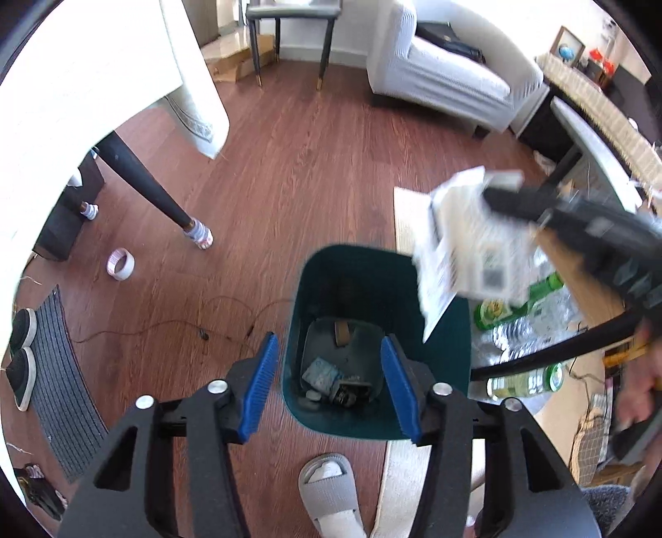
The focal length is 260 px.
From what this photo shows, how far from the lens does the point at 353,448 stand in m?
0.445

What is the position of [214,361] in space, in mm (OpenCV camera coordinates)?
(-246, 188, 489)

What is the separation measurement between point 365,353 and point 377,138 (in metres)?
0.748

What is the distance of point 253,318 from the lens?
53.9 centimetres

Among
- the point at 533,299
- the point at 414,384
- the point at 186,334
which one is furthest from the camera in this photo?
the point at 186,334

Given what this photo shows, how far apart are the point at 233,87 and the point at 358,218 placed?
3.249 feet

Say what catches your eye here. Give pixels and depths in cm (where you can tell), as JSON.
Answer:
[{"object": "tape roll", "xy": [121, 262], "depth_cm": 52.7}, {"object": "slipper", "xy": [331, 493], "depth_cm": 35.4}, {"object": "mat", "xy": [62, 393]}, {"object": "black tissue pack", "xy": [355, 351], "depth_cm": 52.6}, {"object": "dark green trash bin", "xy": [352, 252], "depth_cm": 31.7}]

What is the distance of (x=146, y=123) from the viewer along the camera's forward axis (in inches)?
31.85

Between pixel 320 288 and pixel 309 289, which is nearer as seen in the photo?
pixel 309 289

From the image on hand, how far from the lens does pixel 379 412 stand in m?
0.394

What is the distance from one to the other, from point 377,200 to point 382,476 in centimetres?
72.1

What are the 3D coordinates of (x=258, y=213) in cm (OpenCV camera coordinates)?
(-18.7, -16.1, 64.8)

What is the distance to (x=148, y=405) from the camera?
58 millimetres

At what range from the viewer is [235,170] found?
2.313 ft

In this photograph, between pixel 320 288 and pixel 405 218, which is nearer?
pixel 320 288

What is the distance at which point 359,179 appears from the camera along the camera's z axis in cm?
73.5

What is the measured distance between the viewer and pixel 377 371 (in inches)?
20.21

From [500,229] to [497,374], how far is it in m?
0.335
